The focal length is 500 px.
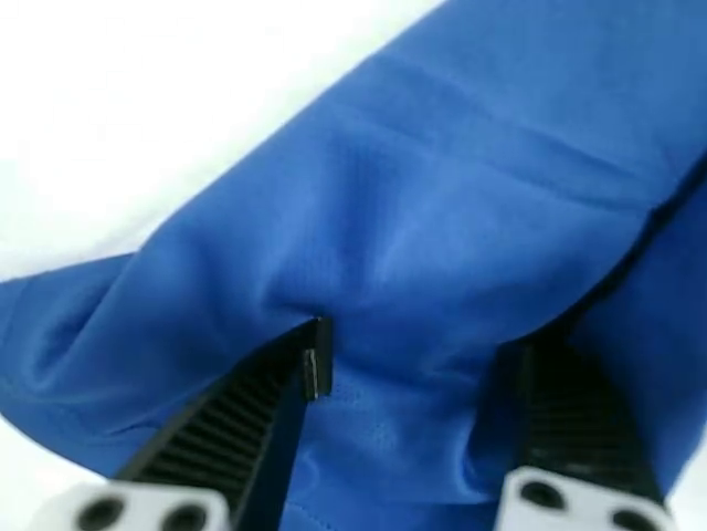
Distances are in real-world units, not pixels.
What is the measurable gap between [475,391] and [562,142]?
0.192 feet

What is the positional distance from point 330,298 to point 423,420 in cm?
4.0

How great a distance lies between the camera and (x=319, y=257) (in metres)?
0.101

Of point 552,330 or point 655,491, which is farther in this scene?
point 552,330

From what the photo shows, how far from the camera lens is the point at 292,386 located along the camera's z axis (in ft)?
0.325

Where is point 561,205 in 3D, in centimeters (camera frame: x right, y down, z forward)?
(4.1, -1.0, 9.3)

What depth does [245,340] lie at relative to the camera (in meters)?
0.112

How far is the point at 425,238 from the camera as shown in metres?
0.096

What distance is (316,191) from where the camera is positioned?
95mm

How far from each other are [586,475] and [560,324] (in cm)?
3.9

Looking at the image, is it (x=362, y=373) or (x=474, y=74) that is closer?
(x=474, y=74)

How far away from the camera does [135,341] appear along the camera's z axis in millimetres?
109

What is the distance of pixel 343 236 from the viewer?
9.9 cm

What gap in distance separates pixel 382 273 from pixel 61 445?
0.094 metres

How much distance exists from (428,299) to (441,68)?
0.044 metres

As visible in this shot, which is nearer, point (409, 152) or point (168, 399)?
point (409, 152)

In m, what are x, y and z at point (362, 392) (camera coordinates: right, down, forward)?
(0.005, 0.031, 0.117)

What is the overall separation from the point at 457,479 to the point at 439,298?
0.166 feet

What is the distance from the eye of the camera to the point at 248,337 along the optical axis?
11.2cm

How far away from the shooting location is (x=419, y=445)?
123 mm

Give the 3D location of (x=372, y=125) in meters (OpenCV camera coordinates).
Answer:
(0.006, -0.024, 0.089)
